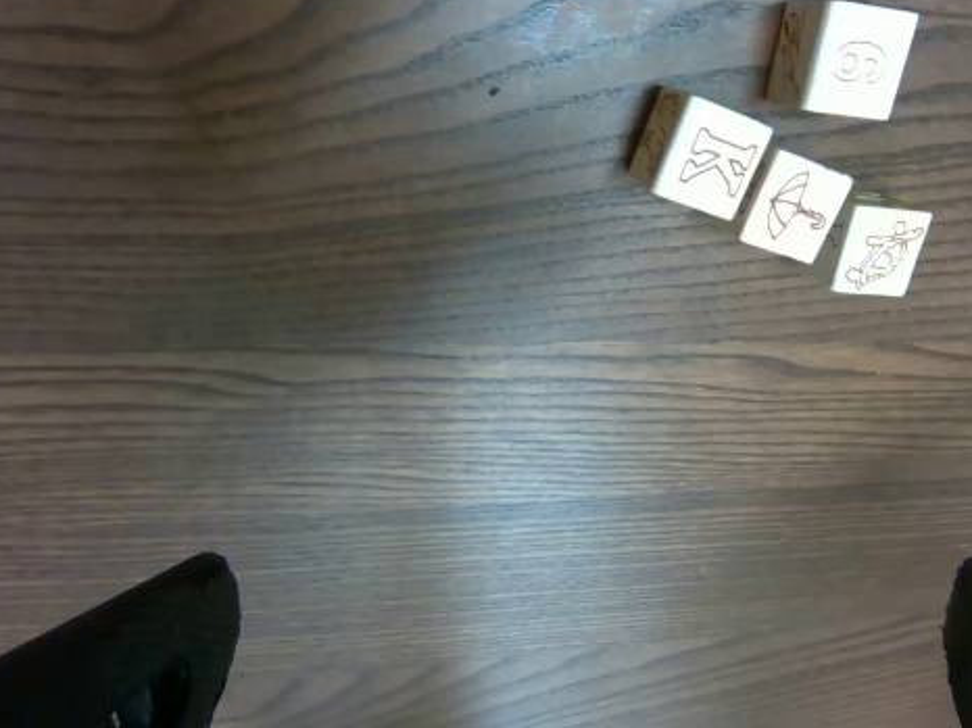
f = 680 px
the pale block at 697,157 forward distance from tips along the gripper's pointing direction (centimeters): 13.5
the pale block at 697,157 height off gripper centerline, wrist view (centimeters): up by 3.6
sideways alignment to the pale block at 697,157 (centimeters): right by 3.4
